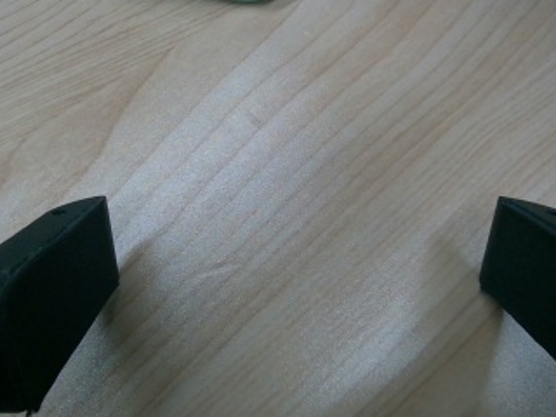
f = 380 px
Operator: In this picture, how far from the camera is the spot at [527, 245]? Reply in plain English.
Robot: 0.075 m, roughly.
Operator: In this picture, how far from the camera is the spot at [504, 68]? Reply in plain English.
Robot: 0.127 m, roughly.
Operator: In this picture, how far from the camera is the spot at [150, 113]? Reply in plain English.
Robot: 0.116 m, roughly.
Operator: In this picture, how far from the camera is the spot at [82, 132]? Reply in plain English.
Robot: 0.112 m, roughly.
Operator: In this picture, how far from the camera is the spot at [315, 252]? Reply in plain English.
Robot: 0.099 m, roughly.
Operator: In this picture, how far from the camera is the spot at [42, 327]? Reply in plain English.
Robot: 0.060 m, roughly.
